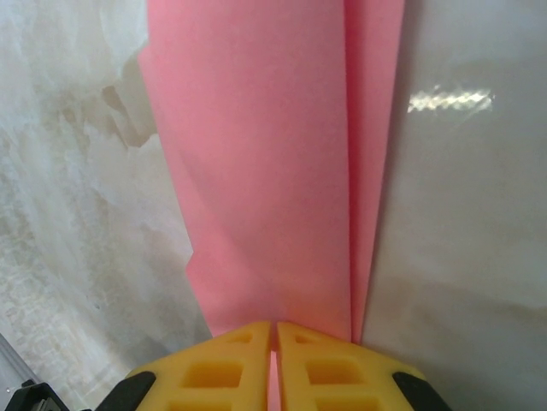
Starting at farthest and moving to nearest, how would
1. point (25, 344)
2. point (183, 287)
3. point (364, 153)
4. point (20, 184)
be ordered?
point (25, 344)
point (20, 184)
point (183, 287)
point (364, 153)

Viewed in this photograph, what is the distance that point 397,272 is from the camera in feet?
0.217

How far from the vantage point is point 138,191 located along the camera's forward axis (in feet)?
0.385

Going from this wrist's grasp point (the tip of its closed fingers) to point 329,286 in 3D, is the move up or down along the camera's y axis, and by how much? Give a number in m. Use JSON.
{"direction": "up", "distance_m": 0.018}

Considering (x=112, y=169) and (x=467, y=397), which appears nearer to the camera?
(x=467, y=397)

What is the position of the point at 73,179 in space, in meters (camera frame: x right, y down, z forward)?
(-0.090, -0.013, 0.149)

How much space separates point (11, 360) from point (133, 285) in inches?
18.17

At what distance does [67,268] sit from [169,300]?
4.02 inches

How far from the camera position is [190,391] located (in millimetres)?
58

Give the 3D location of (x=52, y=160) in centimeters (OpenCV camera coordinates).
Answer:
(-10.5, -2.3, 15.7)

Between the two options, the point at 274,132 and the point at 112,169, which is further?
the point at 112,169

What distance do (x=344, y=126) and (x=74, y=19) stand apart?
105mm

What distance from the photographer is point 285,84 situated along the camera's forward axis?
6.4cm

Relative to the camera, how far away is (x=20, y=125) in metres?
0.170

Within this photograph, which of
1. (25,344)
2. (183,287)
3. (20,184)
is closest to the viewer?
(183,287)

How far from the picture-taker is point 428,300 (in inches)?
2.51

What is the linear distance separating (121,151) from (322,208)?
81 mm

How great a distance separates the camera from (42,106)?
14.7 centimetres

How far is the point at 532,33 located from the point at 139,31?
0.090m

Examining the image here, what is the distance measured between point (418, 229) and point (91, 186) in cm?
13.0

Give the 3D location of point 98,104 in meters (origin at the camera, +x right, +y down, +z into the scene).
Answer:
(-0.061, -0.036, 0.117)

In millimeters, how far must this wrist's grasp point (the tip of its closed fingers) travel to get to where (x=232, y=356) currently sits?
26

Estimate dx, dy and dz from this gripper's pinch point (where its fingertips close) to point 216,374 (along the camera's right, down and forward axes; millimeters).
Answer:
(-13, 0, -22)

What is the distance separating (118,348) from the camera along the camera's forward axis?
0.584 feet

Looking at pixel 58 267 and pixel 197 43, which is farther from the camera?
pixel 58 267

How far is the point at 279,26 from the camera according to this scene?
6.1 cm

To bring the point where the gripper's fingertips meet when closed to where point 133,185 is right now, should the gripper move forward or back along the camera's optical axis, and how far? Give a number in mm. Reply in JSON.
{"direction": "forward", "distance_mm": 25}
